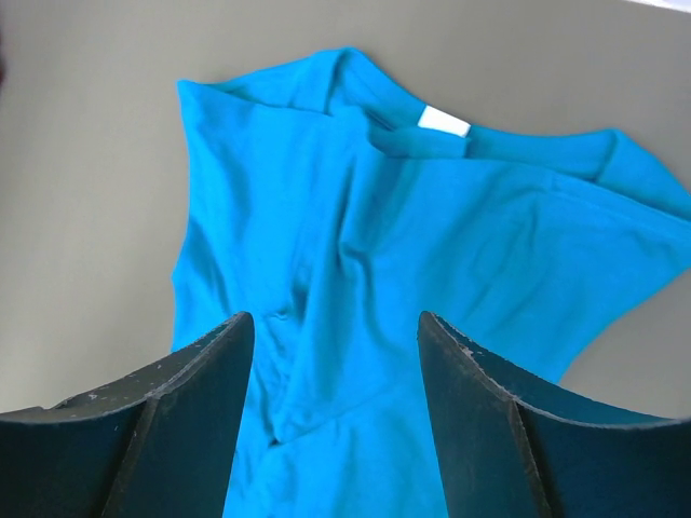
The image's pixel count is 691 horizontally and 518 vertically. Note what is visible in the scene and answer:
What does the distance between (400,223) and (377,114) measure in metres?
0.067

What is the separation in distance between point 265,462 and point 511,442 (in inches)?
8.80

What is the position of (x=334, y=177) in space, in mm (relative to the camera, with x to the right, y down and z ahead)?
(-6, -49, 243)

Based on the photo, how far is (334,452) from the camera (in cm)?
23.9

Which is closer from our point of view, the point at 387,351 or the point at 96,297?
the point at 387,351

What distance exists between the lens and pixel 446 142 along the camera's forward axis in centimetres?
22.2

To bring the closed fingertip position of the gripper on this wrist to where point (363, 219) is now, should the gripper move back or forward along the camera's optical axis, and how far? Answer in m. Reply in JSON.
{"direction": "forward", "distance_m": 0.086}

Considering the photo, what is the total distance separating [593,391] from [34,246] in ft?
1.395

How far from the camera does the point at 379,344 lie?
23.3 centimetres

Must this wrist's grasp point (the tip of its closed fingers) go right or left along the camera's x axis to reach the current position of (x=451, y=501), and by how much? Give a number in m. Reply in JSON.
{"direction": "right", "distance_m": 0.030}

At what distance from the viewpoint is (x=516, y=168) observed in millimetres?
214

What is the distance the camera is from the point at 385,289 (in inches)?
9.24

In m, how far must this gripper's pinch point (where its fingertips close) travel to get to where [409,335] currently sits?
0.087

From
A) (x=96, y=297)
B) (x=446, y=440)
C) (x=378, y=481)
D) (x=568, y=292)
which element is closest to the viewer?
(x=446, y=440)

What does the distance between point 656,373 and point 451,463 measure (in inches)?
5.79

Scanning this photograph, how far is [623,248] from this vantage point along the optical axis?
0.192 metres

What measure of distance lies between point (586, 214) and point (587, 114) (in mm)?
49

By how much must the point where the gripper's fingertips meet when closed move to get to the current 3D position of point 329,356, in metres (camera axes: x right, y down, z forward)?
(-0.005, 0.034, 0.096)

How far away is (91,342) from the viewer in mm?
333

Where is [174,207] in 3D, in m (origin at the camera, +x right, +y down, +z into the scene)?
(-0.122, -0.039, 0.302)

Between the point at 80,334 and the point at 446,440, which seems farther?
the point at 80,334

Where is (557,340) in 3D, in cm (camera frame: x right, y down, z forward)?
(10.0, 3.7, 19.8)

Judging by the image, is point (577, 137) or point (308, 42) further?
point (308, 42)

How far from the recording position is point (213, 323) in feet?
0.918

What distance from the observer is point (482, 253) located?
0.708ft

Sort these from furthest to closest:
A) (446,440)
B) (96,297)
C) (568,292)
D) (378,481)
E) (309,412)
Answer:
(96,297), (309,412), (378,481), (568,292), (446,440)

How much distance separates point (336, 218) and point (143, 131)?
18.0cm
